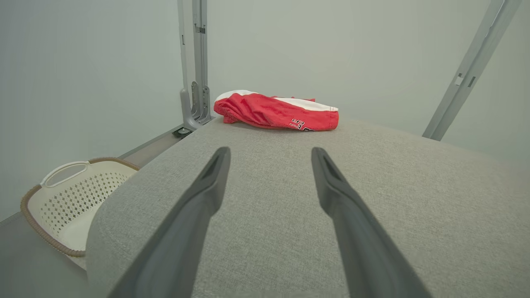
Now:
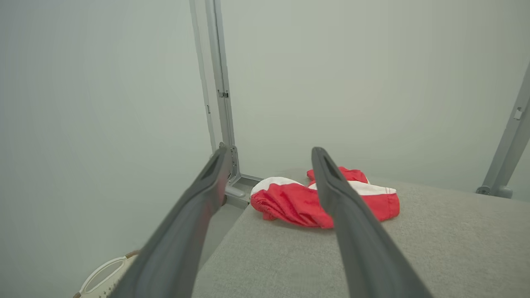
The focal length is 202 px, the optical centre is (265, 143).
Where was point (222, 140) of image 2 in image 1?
[194, 79]
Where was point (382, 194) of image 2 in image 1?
[326, 111]
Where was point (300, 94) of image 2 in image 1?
[275, 37]
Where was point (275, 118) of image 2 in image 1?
[249, 60]
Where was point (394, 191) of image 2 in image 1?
[336, 109]
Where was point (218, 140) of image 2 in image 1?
[190, 78]
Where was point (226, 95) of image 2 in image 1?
[203, 30]
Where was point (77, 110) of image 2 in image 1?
[47, 0]
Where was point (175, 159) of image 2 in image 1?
[144, 83]
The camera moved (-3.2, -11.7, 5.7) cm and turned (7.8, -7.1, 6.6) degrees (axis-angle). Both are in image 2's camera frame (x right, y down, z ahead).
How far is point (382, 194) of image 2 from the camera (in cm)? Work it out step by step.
Match in image 1: (326, 111)
Lens distortion: small
Without the rotation = (326, 111) rotated by (-7.8, 7.1, -6.6) degrees = (351, 129)
Parallax in y = 129 - 194 = -65 px
Pixels from centre = 129 - 143 = -14 px
Depth = (focal length * move down - pixels from centre * move ahead) / parallax = (202 * (-11.7) - (-14) * 5.7) / (-65) = (-2363.4 - (-79.8)) / (-65) = -2283.6 / (-65) = 35.1 cm
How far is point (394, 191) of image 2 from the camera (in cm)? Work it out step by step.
Match in image 1: (336, 109)
Lens distortion: small
Without the rotation = (336, 109) rotated by (-7.8, 7.1, -6.6) degrees = (361, 126)
Parallax in y = 126 - 191 = -65 px
Pixels from centre = 126 - 143 = -17 px
Depth = (focal length * move down - pixels from centre * move ahead) / parallax = (202 * (-11.7) - (-17) * 5.7) / (-65) = (-2363.4 - (-96.9)) / (-65) = -2266.5 / (-65) = 34.9 cm
